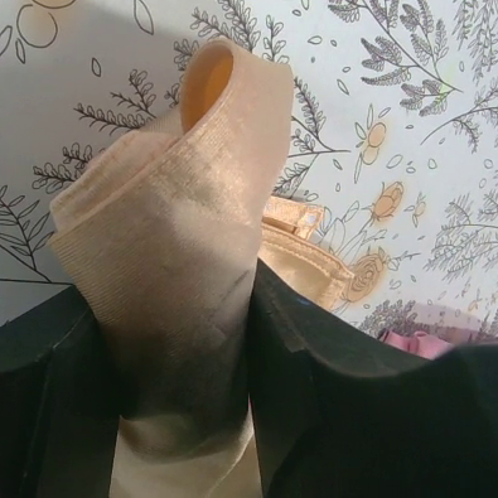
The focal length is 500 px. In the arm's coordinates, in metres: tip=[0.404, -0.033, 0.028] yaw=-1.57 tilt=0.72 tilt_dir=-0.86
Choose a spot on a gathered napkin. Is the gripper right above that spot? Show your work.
Gathered napkin: pixel (160, 223)
Where the gripper would land: (164, 244)
Error right in the image ≈ -0.028 m
Error up in the image ≈ 0.035 m
Image right, in the arm's axes = (cos(yaw), sin(yaw)) = (cos(-1.57), sin(-1.57)) = (0.001, -1.000)
Image up, in the arm's axes = (-sin(yaw), cos(yaw)) = (1.000, 0.001)
Move = error right · image right + error up · image up = -0.028 · (0.001, -1.000) + 0.035 · (1.000, 0.001) = (0.035, 0.028) m
Target = tip + move = (0.404, -0.033) + (0.035, 0.028) = (0.439, -0.005) m
Distance to move = √(0.035² + 0.028²) = 0.045 m
Lined up (within 0.02 m)? 0.045 ≥ 0.02, so no
